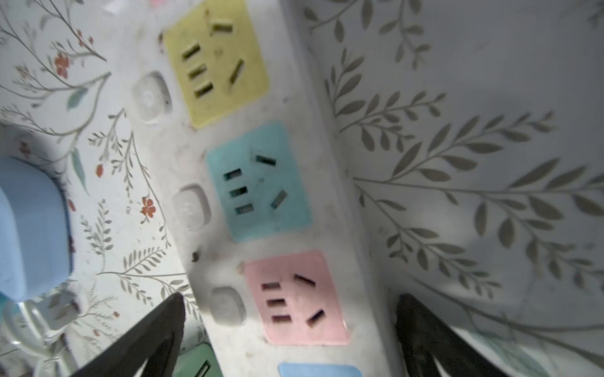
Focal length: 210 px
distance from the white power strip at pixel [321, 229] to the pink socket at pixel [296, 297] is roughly 26 millimeters
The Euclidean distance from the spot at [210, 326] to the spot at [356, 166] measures 92 millimeters.
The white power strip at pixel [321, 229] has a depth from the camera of 71 millimeters.
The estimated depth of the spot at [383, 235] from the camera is 95 millimeters.
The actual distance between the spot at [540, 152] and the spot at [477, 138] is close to 18 millimeters.
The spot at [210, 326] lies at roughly 93 millimeters from the camera.
